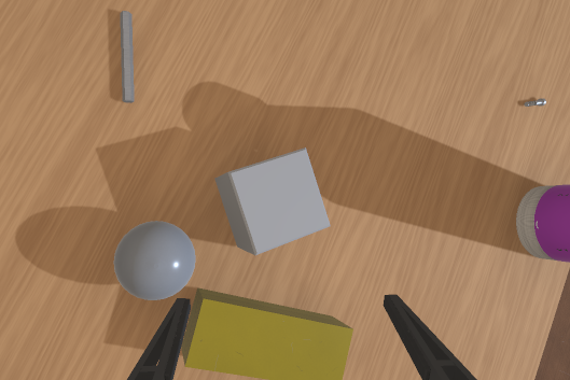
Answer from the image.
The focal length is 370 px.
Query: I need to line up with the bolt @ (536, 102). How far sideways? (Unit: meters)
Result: Right: 0.222 m.
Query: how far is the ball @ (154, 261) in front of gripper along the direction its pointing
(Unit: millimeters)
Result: 60 mm.
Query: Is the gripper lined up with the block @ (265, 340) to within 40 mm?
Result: No.
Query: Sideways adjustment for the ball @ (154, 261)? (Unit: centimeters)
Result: Left: 6.0 cm.
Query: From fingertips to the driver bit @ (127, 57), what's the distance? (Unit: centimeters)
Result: 17.4 cm.
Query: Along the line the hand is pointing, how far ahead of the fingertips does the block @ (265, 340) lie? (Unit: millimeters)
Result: 69 mm.
